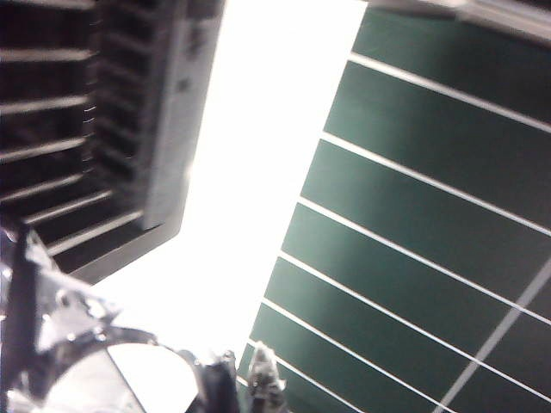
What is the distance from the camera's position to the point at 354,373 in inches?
18.56

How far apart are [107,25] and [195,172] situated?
121 millimetres

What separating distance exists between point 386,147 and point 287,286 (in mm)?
208

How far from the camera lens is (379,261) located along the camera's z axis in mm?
408

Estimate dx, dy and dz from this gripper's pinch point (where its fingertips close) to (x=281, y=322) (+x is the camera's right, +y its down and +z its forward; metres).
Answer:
(0.011, 0.111, 0.399)

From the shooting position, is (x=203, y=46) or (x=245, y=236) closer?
(x=203, y=46)

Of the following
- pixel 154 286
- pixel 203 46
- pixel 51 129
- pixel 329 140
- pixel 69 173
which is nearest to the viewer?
pixel 203 46

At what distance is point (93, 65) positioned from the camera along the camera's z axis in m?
0.266

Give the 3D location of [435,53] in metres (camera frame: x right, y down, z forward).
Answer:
(0.126, -0.124, 0.322)

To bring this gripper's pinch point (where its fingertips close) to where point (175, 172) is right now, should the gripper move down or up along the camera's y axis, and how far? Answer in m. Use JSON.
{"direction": "up", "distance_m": 0.062}

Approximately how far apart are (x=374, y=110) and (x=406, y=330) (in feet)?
0.770

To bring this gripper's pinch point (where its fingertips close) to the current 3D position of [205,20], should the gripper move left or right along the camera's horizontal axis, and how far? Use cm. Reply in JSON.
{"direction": "left", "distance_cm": 3.7}

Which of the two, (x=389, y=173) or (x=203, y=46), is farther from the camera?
(x=389, y=173)

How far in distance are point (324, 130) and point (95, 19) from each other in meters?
0.216

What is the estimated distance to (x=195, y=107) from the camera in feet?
0.905

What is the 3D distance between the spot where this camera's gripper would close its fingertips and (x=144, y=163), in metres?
0.208

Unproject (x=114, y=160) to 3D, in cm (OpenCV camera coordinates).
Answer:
(-12.0, -3.3, 28.6)

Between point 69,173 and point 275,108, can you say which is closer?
point 69,173

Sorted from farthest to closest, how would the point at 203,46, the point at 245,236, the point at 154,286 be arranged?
the point at 245,236 > the point at 154,286 > the point at 203,46

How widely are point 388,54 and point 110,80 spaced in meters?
0.224

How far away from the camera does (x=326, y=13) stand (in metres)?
0.336

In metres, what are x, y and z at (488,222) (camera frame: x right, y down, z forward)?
(0.184, 0.015, 0.348)

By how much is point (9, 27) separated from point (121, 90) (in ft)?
0.222

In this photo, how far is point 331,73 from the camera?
35.5 centimetres

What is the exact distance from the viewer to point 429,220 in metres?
0.371

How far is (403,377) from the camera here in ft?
1.451

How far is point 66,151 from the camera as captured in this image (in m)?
0.288
